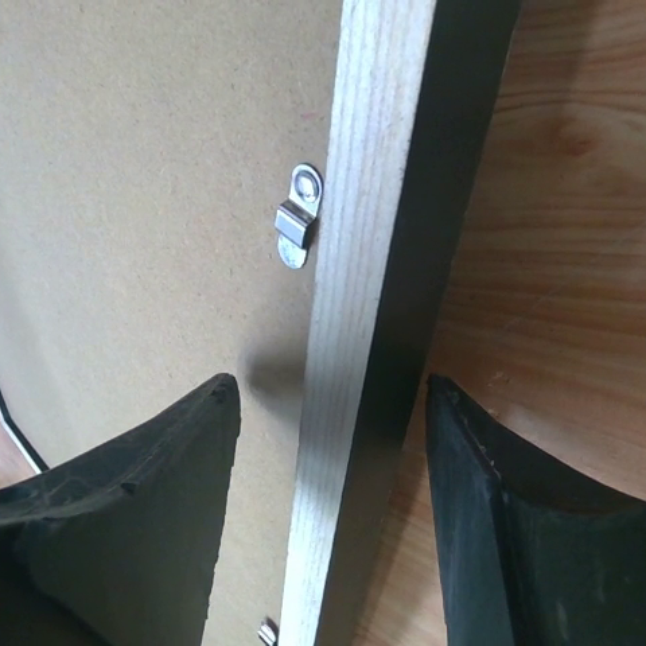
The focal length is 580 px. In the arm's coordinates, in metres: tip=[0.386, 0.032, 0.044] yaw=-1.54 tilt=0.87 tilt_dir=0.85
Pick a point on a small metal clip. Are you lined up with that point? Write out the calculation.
Small metal clip: at (296, 214)
Going straight down, the gripper lands at: (325, 389)
Error right in the image ≈ -0.009 m
Error up in the image ≈ 0.044 m
Image right, in the arm's axes = (cos(yaw), sin(yaw)) = (cos(-1.54), sin(-1.54)) = (0.031, -1.000)
Image up, in the arm's axes = (-sin(yaw), cos(yaw)) = (1.000, 0.031)
Move = error right × image right + error up × image up = -0.009 × (0.031, -1.000) + 0.044 × (1.000, 0.031) = (0.044, 0.010) m
Goal = tip + move = (0.386, 0.032) + (0.044, 0.010) = (0.430, 0.042) m
Length of the move = √(0.044² + 0.010²) = 0.045 m
Lined up (within 0.02 m)? 0.045 ≥ 0.02, so no
